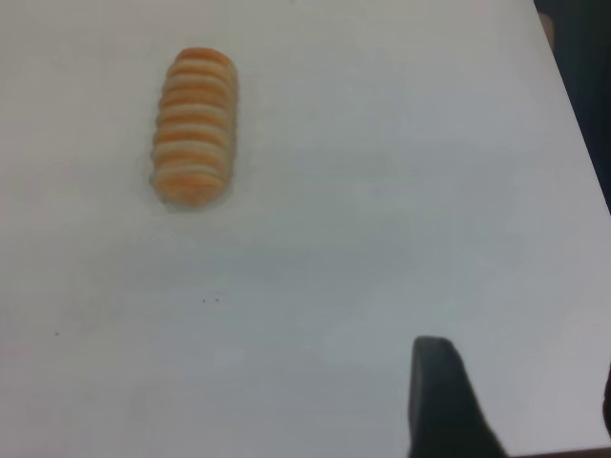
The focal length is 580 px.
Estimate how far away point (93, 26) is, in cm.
55.8
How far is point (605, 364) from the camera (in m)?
0.42
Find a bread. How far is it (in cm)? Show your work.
Pixel: (194, 152)
Edges: (157, 122), (234, 131)
Size in pixels = √((234 − 157)² + (131 − 122)²) = 78 px
Real size ≈ 6.3 cm
Distance from the camera = focal length × real size / size in pixels = 580 × 6.3 / 78 = 46.8 cm
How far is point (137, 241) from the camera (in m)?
0.46
